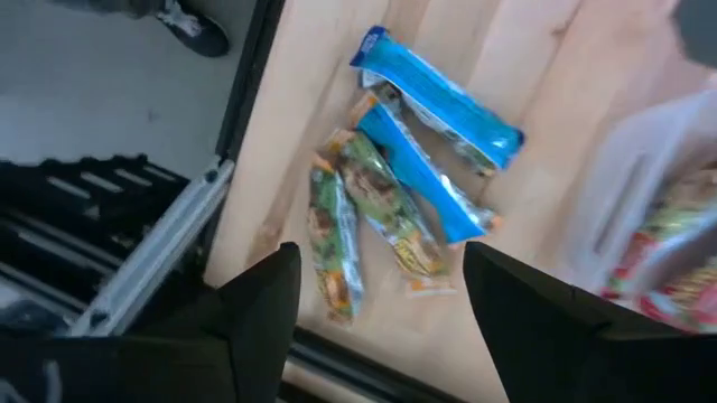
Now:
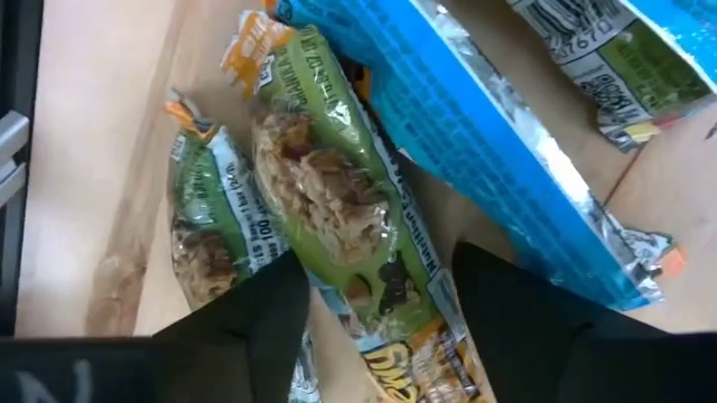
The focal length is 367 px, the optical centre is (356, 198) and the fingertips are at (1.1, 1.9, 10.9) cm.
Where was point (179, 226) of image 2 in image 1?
[314, 207]
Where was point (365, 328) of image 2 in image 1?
[391, 233]
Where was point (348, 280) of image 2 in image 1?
[383, 216]
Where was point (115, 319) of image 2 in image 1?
[262, 256]
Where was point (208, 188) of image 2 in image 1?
[324, 191]
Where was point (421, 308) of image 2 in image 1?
[412, 226]
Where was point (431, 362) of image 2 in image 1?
[419, 247]
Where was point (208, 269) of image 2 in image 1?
[321, 224]
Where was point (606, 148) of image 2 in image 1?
[476, 177]
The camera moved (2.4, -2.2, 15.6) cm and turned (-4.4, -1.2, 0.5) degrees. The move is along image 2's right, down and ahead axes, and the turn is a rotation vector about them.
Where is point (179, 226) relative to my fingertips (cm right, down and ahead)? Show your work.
Match in image 1: (314, 207)
Lens distortion: small
Corrected for the turn = (314, 207) rotated by (4.4, 1.2, -0.5) degrees = (322, 179)
Parallax in x = 322 - 179 = 143 px
Pixels from centre = 322 - 356 = -34 px
Depth = (focal length * move right - pixels from centre * move ahead) / parallax = (367 * 2.4 - (-34) * 15.6) / 143 = (880.8 - (-530.4)) / 143 = 1411.2 / 143 = 9.9 cm
Right of the camera = (x - centre x) * depth / focal length = (179 - 356) * 9.9 / 367 = -4.8 cm
Down from the camera = (y - centre y) * depth / focal length = (226 - 198) * 9.9 / 367 = 0.8 cm
From the fingertips = (right, down, depth) - fingertips = (-4.8, 0.8, 9.9) - (1.1, 1.9, 10.9) = (-5.9, -1.1, -1.0) cm
Between the fingers? no
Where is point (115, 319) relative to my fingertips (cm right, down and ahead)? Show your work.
Match in image 1: (262, 256)
Lens distortion: small
Corrected for the turn = (262, 256) rotated by (4.4, 1.2, -0.5) degrees = (271, 228)
Parallax in x = 271 - 115 = 156 px
Pixels from centre = 271 - 356 = -85 px
Depth = (focal length * move right - pixels from centre * move ahead) / parallax = (367 * 2.4 - (-85) * 15.6) / 156 = (880.8 - (-1326)) / 156 = 2206.8 / 156 = 14.1 cm
Right of the camera = (x - centre x) * depth / focal length = (115 - 356) * 14.1 / 367 = -9.3 cm
Down from the camera = (y - centre y) * depth / focal length = (319 - 198) * 14.1 / 367 = 4.6 cm
From the fingertips = (right, down, depth) - fingertips = (-9.3, 4.6, 14.1) - (1.1, 1.9, 10.9) = (-10.4, 2.7, 3.2) cm
Between the fingers? no
